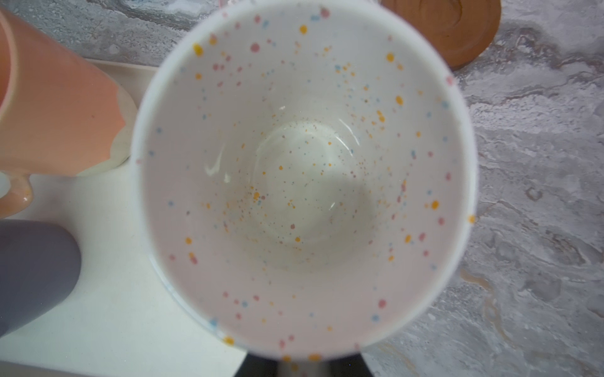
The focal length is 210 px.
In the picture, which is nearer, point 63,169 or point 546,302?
point 63,169

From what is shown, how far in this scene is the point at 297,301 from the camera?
0.253ft

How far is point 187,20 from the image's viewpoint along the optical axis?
0.704 ft

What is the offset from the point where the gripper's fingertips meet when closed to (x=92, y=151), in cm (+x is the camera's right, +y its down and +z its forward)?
(-15.7, -7.3, 6.3)

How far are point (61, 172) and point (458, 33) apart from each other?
35.1 cm

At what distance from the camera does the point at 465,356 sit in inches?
7.28

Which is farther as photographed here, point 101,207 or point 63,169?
point 101,207

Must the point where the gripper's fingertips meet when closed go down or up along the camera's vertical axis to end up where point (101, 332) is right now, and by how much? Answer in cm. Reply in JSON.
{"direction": "down", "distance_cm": 7.4}

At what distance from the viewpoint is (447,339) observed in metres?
0.19

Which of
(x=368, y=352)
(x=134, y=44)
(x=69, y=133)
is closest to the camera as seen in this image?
(x=69, y=133)

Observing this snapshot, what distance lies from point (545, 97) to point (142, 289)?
41.1cm

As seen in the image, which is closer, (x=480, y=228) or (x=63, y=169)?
(x=63, y=169)

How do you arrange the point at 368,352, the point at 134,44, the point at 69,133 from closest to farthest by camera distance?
the point at 69,133
the point at 368,352
the point at 134,44

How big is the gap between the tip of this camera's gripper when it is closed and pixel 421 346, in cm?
16.2

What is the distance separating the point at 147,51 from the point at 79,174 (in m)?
0.13

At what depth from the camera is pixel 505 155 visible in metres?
0.20

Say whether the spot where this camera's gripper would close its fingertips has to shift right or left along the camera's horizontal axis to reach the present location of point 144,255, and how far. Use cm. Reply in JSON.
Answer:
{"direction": "left", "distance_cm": 14.4}

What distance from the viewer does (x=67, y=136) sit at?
0.453ft

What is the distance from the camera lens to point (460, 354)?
0.18 m

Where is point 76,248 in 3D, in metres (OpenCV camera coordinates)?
(-0.208, 0.055, 0.194)

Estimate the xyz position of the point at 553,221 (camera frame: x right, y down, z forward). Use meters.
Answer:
(0.227, 0.032, 0.193)

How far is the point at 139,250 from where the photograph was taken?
195 mm

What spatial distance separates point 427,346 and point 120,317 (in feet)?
0.90

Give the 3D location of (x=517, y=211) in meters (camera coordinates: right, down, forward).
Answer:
(0.195, 0.024, 0.194)

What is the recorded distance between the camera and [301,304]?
0.08 meters

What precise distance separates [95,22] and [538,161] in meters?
0.45

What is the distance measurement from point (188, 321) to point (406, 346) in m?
0.19
